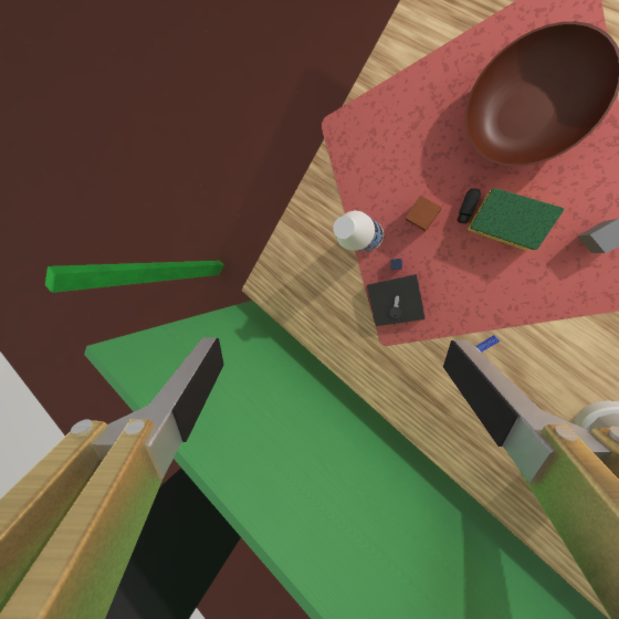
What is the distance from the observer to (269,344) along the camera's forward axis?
66.9cm

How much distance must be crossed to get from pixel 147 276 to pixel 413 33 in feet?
4.457

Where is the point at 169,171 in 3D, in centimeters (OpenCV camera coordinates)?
(-98.5, -96.9, 177.5)

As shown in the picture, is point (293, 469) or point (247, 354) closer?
point (293, 469)

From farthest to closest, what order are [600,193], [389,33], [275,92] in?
[275,92], [389,33], [600,193]

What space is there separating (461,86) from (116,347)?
714mm

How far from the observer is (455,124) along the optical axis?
420mm

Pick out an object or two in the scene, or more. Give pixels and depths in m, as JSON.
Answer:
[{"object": "bottle", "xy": [360, 232], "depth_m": 0.368}, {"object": "sponge", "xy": [515, 219], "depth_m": 0.383}, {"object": "block", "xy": [396, 263], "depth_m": 0.482}, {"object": "battery", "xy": [488, 344], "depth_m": 0.453}, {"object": "plug", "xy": [469, 205], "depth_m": 0.417}, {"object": "key", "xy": [396, 308], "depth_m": 0.491}]

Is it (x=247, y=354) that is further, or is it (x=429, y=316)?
(x=247, y=354)

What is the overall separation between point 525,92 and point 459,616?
32.05 inches

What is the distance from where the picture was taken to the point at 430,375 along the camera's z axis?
0.517 meters

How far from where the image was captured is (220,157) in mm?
1589

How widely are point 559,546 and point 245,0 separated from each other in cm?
240.7

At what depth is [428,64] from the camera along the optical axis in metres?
0.419

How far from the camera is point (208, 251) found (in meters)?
1.779

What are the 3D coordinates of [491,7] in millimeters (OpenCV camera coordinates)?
(272, -452, 377)

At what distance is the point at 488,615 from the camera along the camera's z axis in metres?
0.426

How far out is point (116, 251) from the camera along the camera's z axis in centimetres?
218.4
